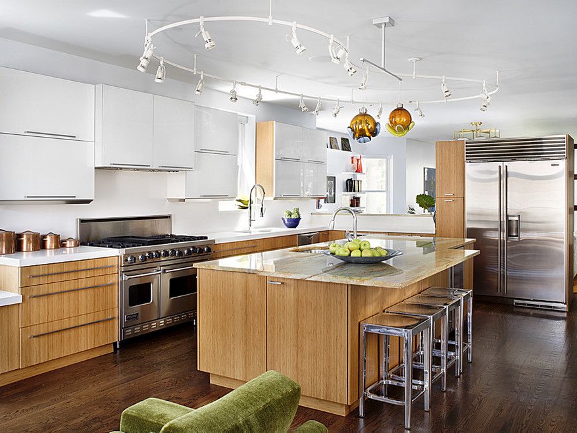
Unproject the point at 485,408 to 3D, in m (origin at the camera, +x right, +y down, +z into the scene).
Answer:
(1.21, 1.18, 3.32)

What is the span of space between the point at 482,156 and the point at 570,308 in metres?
2.02

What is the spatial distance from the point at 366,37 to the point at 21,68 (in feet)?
9.35

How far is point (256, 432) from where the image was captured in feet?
4.59

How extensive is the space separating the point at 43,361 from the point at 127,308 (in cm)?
81

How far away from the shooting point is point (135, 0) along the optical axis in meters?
3.54

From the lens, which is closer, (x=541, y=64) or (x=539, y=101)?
(x=541, y=64)

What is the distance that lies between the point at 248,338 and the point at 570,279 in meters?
4.39

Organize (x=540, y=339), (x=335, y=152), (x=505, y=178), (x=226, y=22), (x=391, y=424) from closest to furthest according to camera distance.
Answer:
(x=391, y=424), (x=226, y=22), (x=540, y=339), (x=505, y=178), (x=335, y=152)

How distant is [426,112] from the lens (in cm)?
804

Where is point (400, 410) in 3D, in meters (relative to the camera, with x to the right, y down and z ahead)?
(0.69, 1.19, 3.33)

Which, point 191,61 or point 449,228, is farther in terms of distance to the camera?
point 449,228

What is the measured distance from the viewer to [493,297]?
21.4 feet

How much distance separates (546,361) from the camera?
13.9 feet

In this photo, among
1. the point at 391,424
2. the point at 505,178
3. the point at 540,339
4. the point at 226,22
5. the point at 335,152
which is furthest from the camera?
the point at 335,152

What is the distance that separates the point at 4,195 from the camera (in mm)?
4123

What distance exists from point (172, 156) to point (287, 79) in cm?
150

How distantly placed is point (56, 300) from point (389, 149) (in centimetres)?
825

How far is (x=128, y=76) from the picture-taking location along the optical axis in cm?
542

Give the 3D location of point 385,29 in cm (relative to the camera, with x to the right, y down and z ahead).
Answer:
(72, -139, 403)

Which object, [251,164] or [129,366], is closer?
[129,366]

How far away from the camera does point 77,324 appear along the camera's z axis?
14.1 ft

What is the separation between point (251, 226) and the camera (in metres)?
6.95
